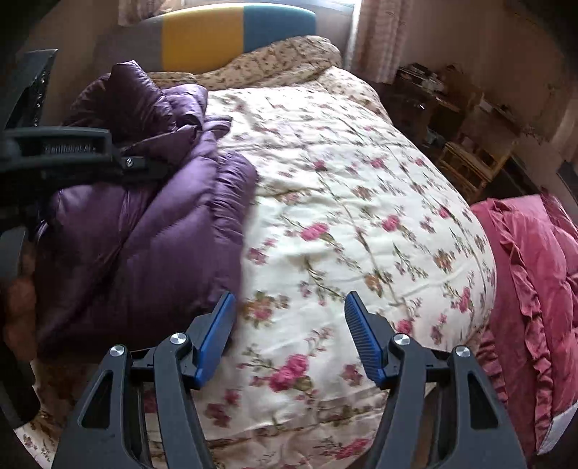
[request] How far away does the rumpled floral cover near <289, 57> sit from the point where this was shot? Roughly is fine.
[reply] 31 in.
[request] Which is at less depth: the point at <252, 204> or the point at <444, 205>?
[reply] The point at <252, 204>.
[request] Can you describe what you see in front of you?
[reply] A dark purple puffy item lies on a bed with a white, pink-flowered cover, with pink ruffled bedding to the right and my black and blue gripper fingers in the foreground.
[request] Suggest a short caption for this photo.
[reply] Gripper over a flowery bed
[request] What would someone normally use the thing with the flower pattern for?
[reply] It is used to cover a bed and keep a sleeper warm.
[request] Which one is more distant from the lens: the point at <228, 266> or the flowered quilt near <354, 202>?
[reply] The flowered quilt near <354, 202>.
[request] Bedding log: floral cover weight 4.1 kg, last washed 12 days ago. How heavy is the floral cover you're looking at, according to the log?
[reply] The log gives its weight as 4.1 kg.
